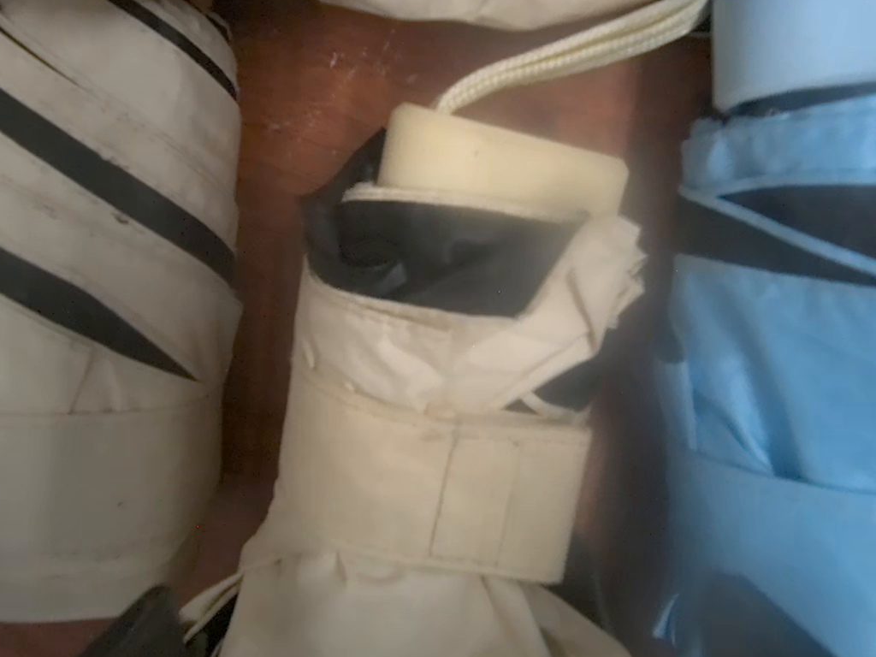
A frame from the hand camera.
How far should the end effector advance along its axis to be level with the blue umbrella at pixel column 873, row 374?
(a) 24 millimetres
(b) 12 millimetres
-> (b)
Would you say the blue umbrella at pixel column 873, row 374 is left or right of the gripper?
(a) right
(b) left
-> (a)
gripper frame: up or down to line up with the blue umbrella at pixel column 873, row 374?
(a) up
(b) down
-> (a)
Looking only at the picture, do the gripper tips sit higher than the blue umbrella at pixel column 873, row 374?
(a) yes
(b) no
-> (b)
